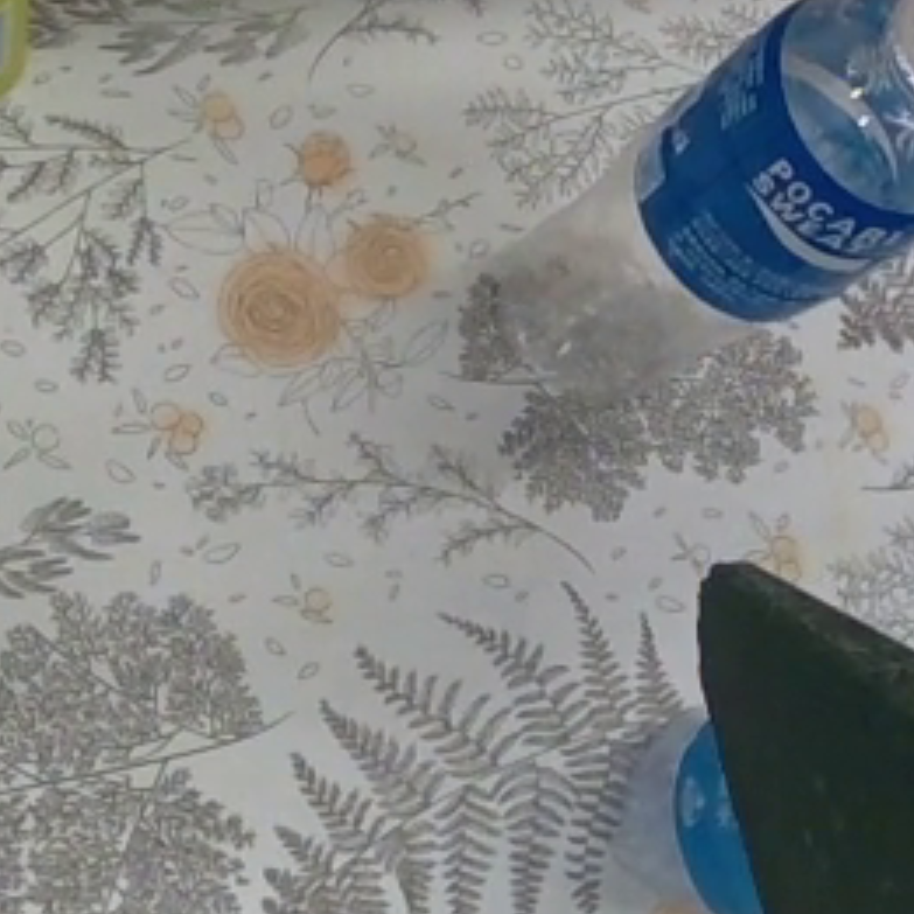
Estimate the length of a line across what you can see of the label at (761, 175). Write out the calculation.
True size ~ 5.8 cm
Endpoints: (694, 95), (849, 280)
Apparent size = sqrt((849 - 694)**2 + (280 - 95)**2) = 241 px
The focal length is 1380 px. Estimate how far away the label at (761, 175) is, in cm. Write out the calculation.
Distance from the camera = focal length * true size / apparent size = 1380 * 5.8 / 241 = 33.2 cm
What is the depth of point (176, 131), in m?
0.447
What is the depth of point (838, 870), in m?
0.112
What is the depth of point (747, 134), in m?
0.315
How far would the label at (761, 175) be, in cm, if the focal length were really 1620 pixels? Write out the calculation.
Distance from the camera = focal length * true size / apparent size = 1620 * 5.8 / 241 = 39.0 cm
